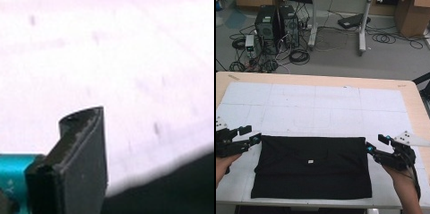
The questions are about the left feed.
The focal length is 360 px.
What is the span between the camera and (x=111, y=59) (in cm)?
31.1

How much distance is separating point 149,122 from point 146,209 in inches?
3.14

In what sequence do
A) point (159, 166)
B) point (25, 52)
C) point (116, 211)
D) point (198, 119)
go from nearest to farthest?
point (116, 211), point (159, 166), point (198, 119), point (25, 52)

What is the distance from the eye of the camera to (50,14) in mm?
349

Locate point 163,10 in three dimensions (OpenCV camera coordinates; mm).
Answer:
(63, -106, 398)

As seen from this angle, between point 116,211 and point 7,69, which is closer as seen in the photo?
point 116,211

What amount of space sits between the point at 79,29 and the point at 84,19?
2.0 centimetres

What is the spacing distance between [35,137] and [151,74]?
0.384 feet

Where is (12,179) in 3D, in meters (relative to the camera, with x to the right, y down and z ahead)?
(-0.019, 0.015, 0.079)

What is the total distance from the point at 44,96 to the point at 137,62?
0.09 metres

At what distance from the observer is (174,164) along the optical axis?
0.23 meters

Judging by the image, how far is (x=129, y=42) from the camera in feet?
1.10

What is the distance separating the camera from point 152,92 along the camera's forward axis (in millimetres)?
287

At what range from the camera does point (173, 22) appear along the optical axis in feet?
1.26

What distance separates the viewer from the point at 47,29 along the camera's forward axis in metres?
0.33

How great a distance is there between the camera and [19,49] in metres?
0.30

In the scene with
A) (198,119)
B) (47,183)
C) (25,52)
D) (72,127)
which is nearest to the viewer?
(47,183)

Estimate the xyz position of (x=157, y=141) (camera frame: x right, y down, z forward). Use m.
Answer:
(0.035, 0.024, 0.247)

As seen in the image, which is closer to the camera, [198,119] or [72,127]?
[72,127]

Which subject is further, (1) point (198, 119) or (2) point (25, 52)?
(2) point (25, 52)

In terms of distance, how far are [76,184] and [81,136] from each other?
0.51 inches

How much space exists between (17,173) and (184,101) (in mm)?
221

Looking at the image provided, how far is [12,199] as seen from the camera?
0.08 metres
